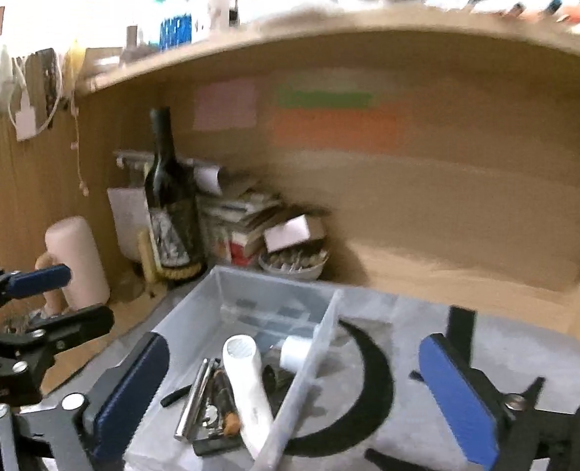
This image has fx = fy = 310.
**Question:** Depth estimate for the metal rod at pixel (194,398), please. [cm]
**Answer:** Depth: 26.8 cm.

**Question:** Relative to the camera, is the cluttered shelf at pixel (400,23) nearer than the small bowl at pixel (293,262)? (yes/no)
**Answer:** Yes

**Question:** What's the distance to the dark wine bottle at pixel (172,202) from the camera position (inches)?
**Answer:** Depth: 15.6 in.

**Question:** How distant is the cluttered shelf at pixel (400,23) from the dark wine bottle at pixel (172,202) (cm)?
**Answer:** About 34.4 cm.

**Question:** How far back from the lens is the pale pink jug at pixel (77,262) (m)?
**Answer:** Somewhere near 0.391 m.

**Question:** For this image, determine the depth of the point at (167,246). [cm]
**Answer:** 41.4 cm, roughly.

